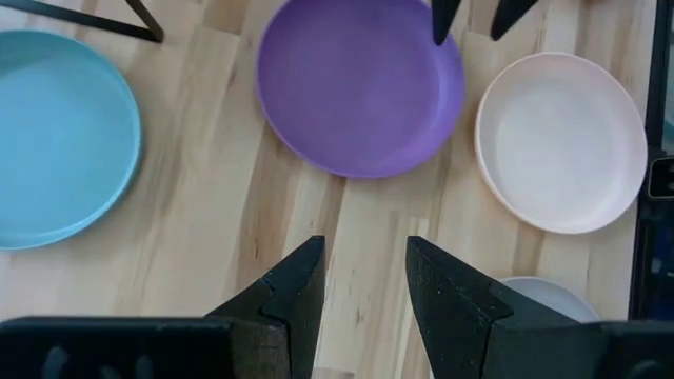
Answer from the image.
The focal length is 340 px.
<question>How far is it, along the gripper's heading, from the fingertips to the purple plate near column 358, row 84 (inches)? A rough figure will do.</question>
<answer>Close to 10 in.</answer>
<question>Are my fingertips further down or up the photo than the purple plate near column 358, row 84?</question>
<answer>In the photo, the fingertips appear further down.</answer>
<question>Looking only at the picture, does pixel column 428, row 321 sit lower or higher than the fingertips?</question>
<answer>Pixel column 428, row 321 is lower in the picture.</answer>
